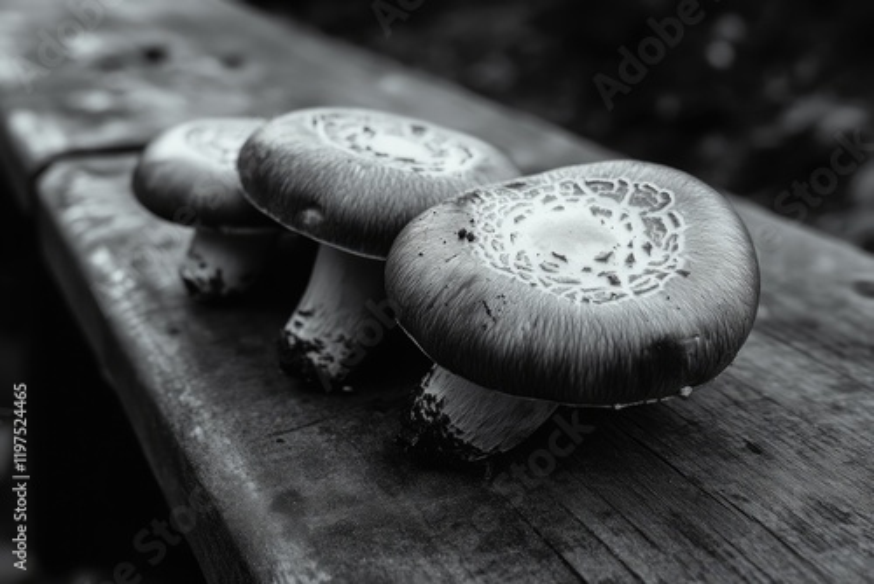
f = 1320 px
(1) how long is the mushroom cap located at (579,284)
I need it in inches. Leave out the unit.
Solution: 2.9
(2) Please compute the straight-line distance between the mushroom cap located at (579,284) and the mushroom stem located at (469,418). I need it in inches. Leave out the unit.
Solution: 1.6
(3) Can you tell how far the mushroom cap located at (579,284) is from the camera? I need it in inches. Leave out the unit.
Solution: 10.4
